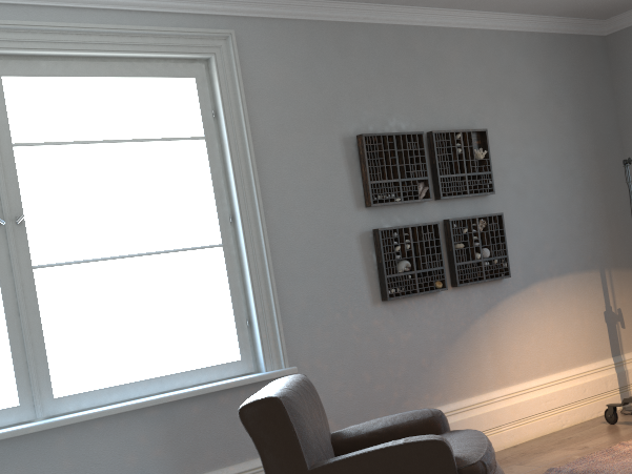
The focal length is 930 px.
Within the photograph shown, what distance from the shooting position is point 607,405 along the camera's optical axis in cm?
580

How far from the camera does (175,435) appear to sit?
4.49 metres

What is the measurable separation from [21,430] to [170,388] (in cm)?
77

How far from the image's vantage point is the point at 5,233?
422 cm

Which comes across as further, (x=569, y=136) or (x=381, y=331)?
(x=569, y=136)

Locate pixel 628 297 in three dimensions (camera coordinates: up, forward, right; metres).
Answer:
(-0.44, 6.56, 2.24)

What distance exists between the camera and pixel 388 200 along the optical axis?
5367 mm

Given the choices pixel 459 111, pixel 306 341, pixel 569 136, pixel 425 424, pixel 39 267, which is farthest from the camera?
pixel 569 136

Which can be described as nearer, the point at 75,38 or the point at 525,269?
the point at 75,38

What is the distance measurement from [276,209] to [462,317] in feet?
4.68

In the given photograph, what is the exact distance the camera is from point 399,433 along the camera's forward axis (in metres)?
4.00

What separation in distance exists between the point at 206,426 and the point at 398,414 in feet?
3.40

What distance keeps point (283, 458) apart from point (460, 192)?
2722 millimetres

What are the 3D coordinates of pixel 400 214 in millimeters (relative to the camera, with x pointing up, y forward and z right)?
(129, 5468, 495)

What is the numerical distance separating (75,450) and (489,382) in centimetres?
261

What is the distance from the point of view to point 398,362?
17.4 feet

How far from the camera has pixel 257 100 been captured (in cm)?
502

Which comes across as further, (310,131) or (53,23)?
(310,131)

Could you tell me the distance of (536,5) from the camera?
19.8 ft

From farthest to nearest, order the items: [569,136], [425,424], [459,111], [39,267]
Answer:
[569,136] → [459,111] → [39,267] → [425,424]

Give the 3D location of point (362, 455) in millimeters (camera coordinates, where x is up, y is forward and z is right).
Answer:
(-804, 3392, 170)

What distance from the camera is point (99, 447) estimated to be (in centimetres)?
428

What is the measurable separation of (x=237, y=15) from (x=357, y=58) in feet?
2.61
